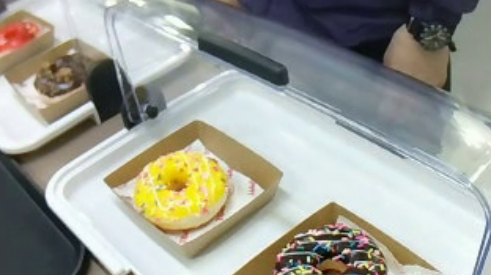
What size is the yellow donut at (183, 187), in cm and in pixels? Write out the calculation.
True size: about 9.2 cm
Opposite edges: (136, 190), (227, 190)
Size in pixels = 227 - 136 = 91 px
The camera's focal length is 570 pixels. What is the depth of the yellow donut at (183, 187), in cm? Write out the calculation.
Distance from the camera = focal length * true size / size in pixels = 570 * 9.2 / 91 = 57.6 cm
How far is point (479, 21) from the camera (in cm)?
258.0
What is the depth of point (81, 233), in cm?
53.8
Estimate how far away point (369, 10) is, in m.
0.764
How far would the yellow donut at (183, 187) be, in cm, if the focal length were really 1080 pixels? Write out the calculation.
Distance from the camera = focal length * true size / size in pixels = 1080 * 9.2 / 91 = 109.2 cm
